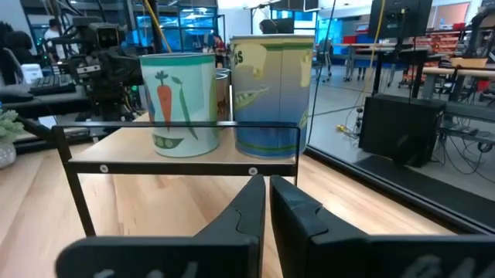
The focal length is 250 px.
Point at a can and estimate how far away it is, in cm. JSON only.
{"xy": [272, 57], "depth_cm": 18.8}
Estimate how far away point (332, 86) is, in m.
4.663
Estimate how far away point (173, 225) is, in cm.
35.6
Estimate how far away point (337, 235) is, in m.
0.058
